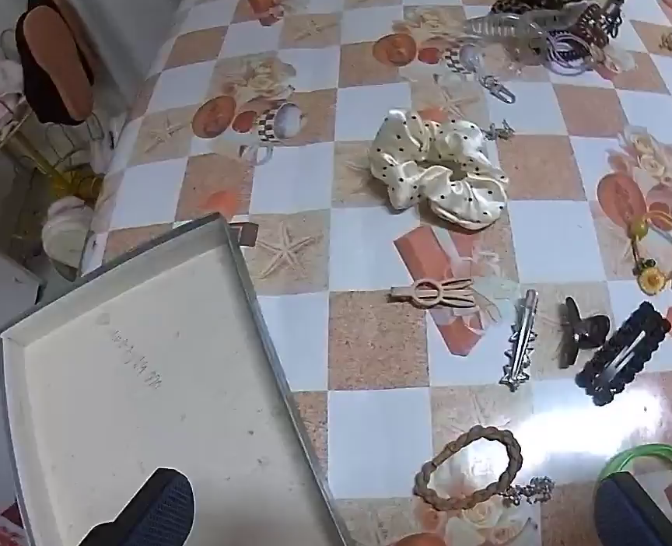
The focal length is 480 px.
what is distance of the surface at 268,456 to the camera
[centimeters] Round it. 28
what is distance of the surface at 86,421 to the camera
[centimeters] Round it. 30
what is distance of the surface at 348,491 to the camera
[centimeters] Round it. 26
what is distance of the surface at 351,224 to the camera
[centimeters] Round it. 34
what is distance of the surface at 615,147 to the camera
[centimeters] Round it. 34
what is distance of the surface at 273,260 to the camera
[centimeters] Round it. 34
